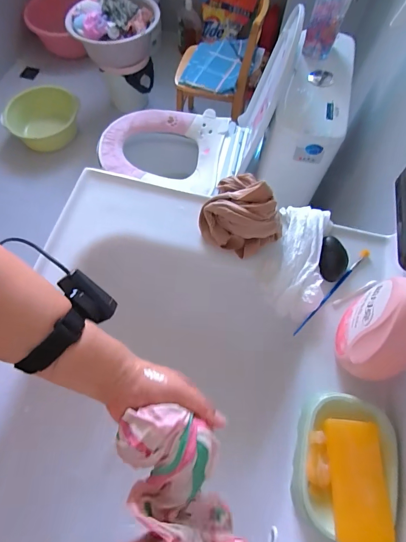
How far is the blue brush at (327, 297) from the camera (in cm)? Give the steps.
Edge pixels: (368, 250), (294, 331)
Physical size parallel to the image plane: about 14.7 cm
Size in the image = sqrt((368 - 294)^2 + (331 - 250)^2) = 110 px
Focal length: about 340 px
Depth = focal length * physical size / size in the image = 340 * 14.7 / 110 = 45.4 cm
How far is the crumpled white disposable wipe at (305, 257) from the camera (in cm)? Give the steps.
Edge pixels: (306, 207), (297, 323)
Physical size parallel to the image plane: about 15.8 cm
Size in the image = sqrt((306 - 297)^2 + (323 - 207)^2) = 116 px
Depth = focal length * physical size / size in the image = 340 * 15.8 / 116 = 46.3 cm
